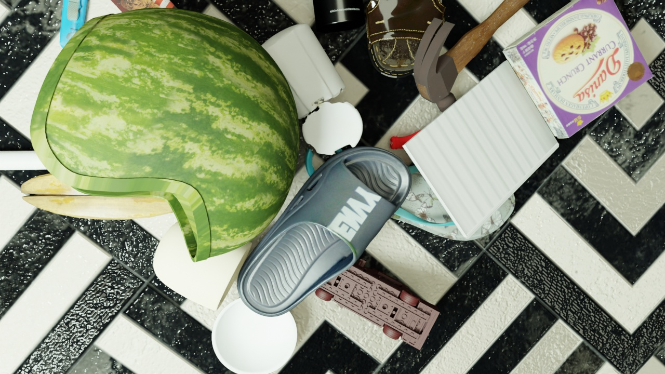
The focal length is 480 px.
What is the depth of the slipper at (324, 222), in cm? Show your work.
Edge pixels: (387, 151), (256, 313)
Real size across the view ≈ 24.9 cm
Apparent size = sqrt((387 - 256)^2 + (313 - 151)^2) = 208 px
Distance = focal length * real size / apparent size = 480 * 24.9 / 208 = 57.5 cm
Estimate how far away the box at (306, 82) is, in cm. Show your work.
Edge pixels: (287, 27), (342, 148)
Real size across the view ≈ 16.3 cm
Apparent size = sqrt((342 - 287)^2 + (148 - 27)^2) = 133 px
Distance = focal length * real size / apparent size = 480 * 16.3 / 133 = 58.8 cm
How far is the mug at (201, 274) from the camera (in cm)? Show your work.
Edge pixels: (160, 239), (236, 278)
Real size across the view ≈ 10.6 cm
Apparent size = sqrt((236 - 160)^2 + (278 - 239)^2) = 85 px
Distance = focal length * real size / apparent size = 480 * 10.6 / 85 = 59.9 cm
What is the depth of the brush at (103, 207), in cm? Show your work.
Edge pixels: (23, 183), (168, 213)
Real size across the view ≈ 18.5 cm
Apparent size = sqrt((168 - 23)^2 + (213 - 183)^2) = 148 px
Distance = focal length * real size / apparent size = 480 * 18.5 / 148 = 60.0 cm
